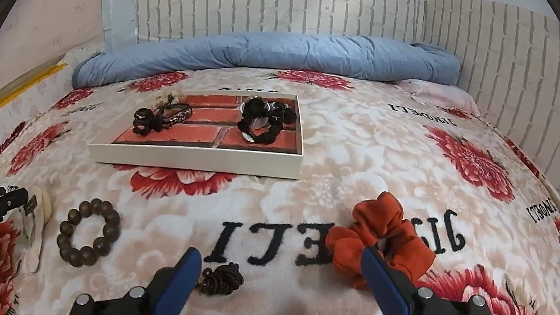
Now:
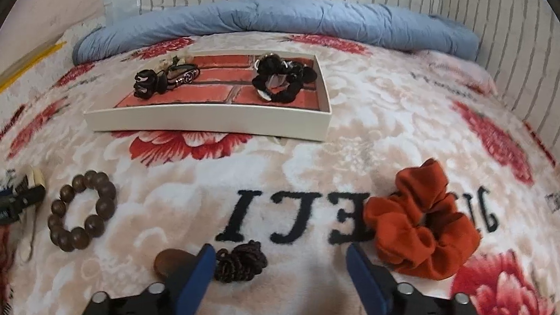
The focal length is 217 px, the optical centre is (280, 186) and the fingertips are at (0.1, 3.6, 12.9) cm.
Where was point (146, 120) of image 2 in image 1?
[144, 157]
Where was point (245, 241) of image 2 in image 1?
[226, 262]
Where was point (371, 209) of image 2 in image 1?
[331, 236]
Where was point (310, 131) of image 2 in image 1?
[285, 171]
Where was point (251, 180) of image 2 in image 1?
[234, 214]
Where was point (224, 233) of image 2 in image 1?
[211, 256]
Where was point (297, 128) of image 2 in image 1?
[274, 169]
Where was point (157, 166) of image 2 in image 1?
[155, 199]
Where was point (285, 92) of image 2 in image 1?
[267, 134]
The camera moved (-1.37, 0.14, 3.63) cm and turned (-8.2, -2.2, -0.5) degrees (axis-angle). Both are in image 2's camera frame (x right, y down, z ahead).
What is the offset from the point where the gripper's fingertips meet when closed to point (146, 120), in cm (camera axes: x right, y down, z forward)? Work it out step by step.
Same point in image 1: (144, 157)
Lens distortion: too large to triangulate
Estimated depth ≈ 20.7 cm
Right of the camera ≈ -15.4 cm
Down from the camera ≈ -7.6 cm
From the fingertips = (right, down, depth) - fingertips = (-15.4, -7.6, 20.7) - (0.1, 3.6, 12.9) = (-15.5, -11.2, 7.8) cm
If I closed now, would that point be between the fingertips? no
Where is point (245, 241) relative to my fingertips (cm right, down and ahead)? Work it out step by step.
Same point in image 1: (226, 262)
Lens distortion: too large to triangulate
Estimated depth ≈ 14.1 cm
Right of the camera = (x - centre x) * depth / focal length = (245 - 280) * 14.1 / 217 = -2.3 cm
Down from the camera = (y - centre y) * depth / focal length = (241 - 186) * 14.1 / 217 = 3.6 cm
From the fingertips = (right, down, depth) - fingertips = (-2.3, 3.6, 14.1) - (0.1, 3.6, 12.9) = (-2.4, 0.0, 1.2) cm
If I closed now, would that point be between the fingertips? maybe
